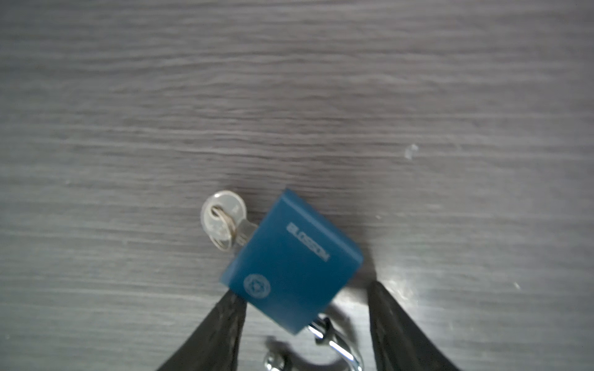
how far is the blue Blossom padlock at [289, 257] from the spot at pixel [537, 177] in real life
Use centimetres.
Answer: 10.5
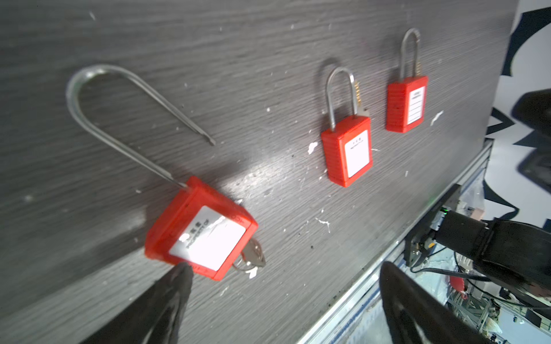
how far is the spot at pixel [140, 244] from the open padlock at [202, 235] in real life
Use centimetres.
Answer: 3.5
